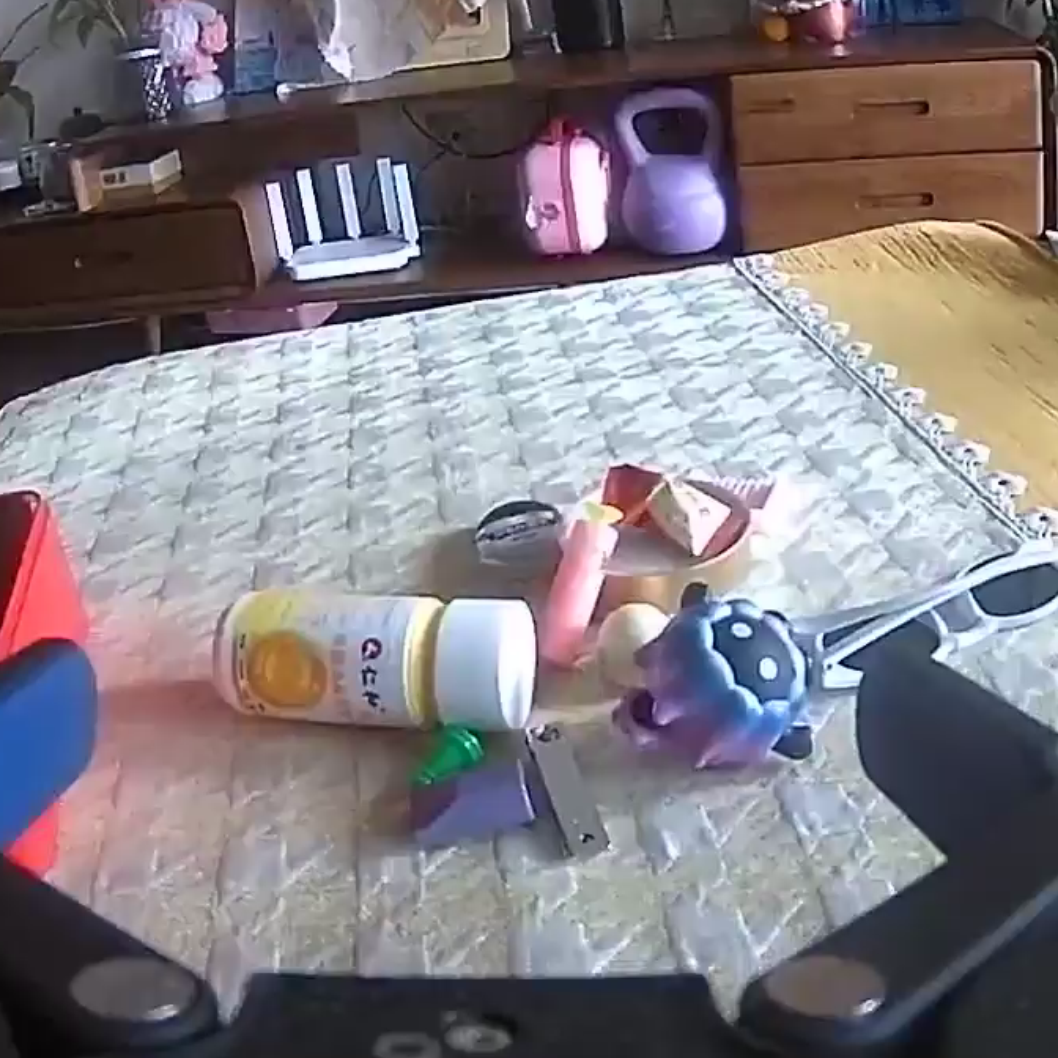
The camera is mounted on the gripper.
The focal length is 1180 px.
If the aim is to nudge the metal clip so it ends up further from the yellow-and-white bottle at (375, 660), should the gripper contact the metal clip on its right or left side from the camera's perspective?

Left.

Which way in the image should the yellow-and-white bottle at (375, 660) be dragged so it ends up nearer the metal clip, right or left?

Right.

